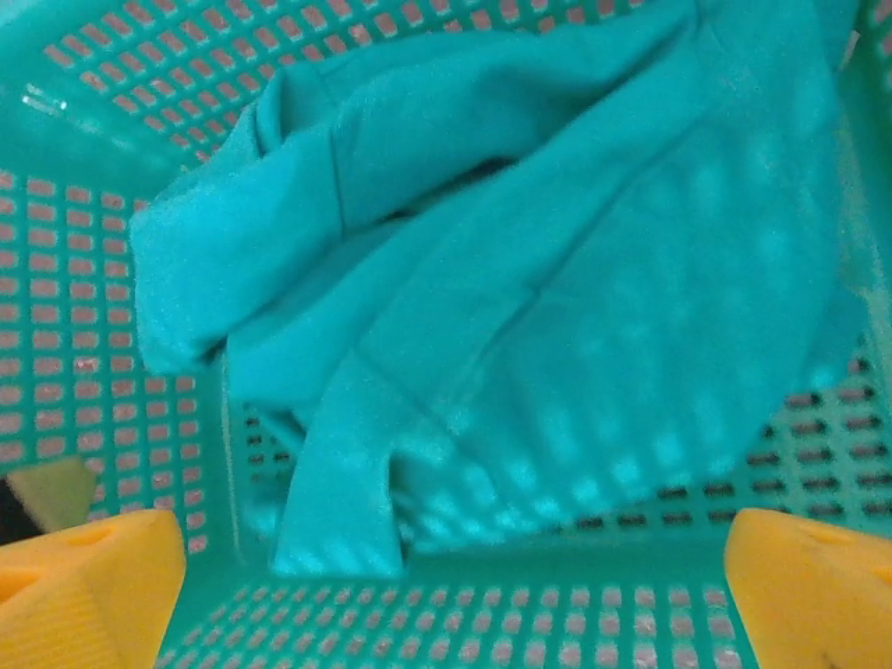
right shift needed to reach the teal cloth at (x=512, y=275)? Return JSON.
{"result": true}
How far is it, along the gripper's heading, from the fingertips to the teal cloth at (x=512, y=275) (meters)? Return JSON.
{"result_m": 0.054}
